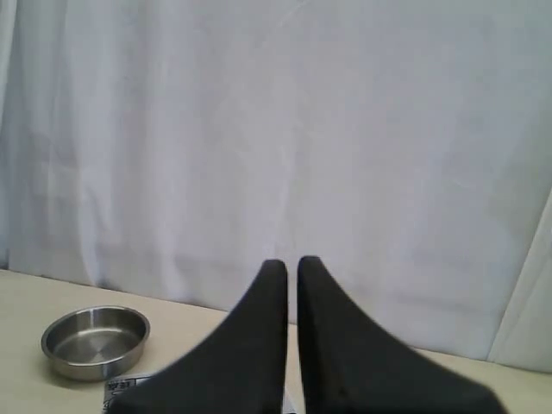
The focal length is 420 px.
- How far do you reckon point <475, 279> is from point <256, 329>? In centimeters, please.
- 86.8 centimeters.
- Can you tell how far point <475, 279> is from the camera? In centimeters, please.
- 83.7 centimeters.
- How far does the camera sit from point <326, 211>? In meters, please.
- 0.862 meters.
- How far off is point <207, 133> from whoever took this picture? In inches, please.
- 34.2 inches.
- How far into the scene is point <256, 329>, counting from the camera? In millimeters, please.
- 78 millimeters.
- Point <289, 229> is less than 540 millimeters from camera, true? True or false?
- False.
